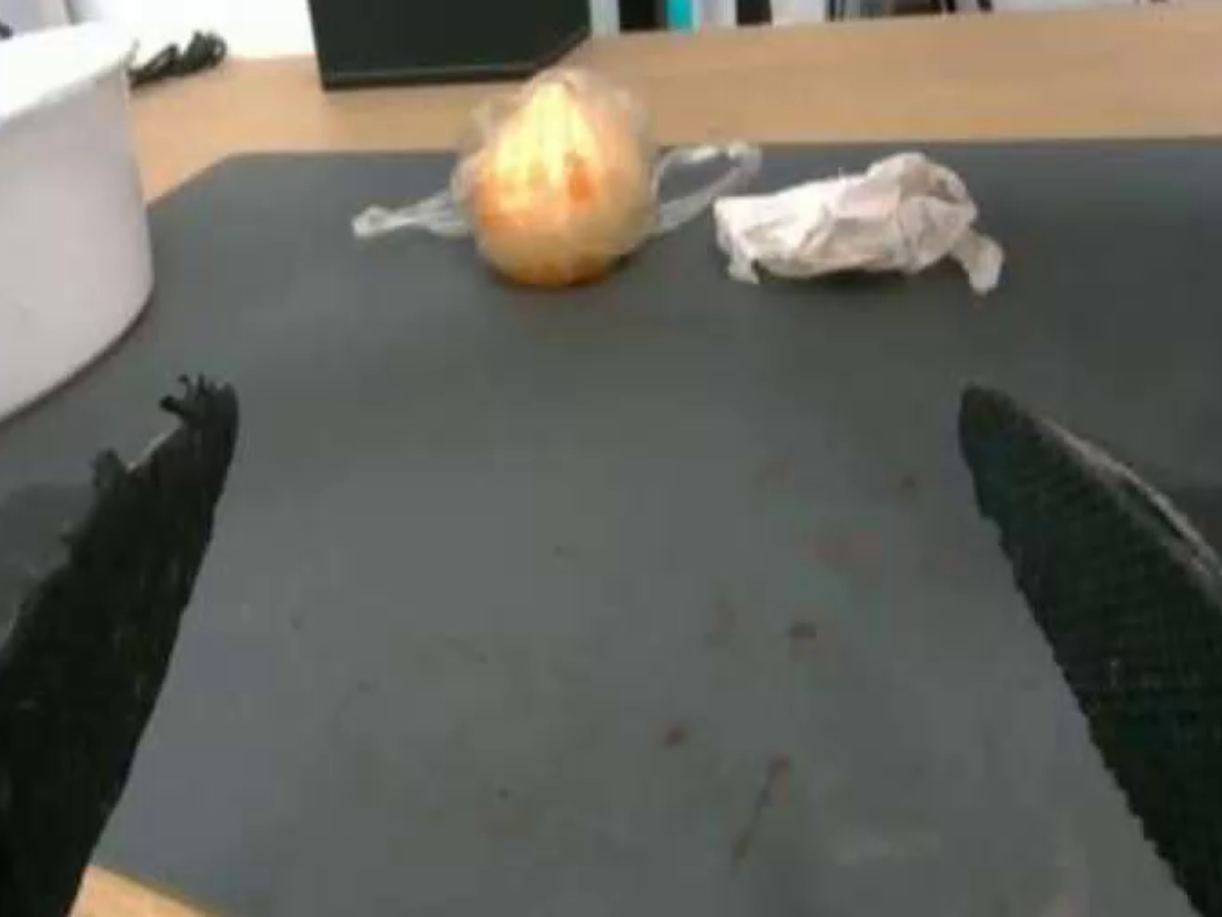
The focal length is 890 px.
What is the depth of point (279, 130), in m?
0.677
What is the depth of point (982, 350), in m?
0.294
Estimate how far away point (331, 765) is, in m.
0.209
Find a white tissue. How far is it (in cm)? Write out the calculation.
Position in the image: (899, 217)
Opposite edges: (715, 213), (973, 223)
Size in pixels = √((973 - 715)² + (223 - 213)²) = 258 px
Actual size ≈ 9.7 cm
Depth = focal length × actual size / size in pixels = 890 × 9.7 / 258 = 33.5 cm
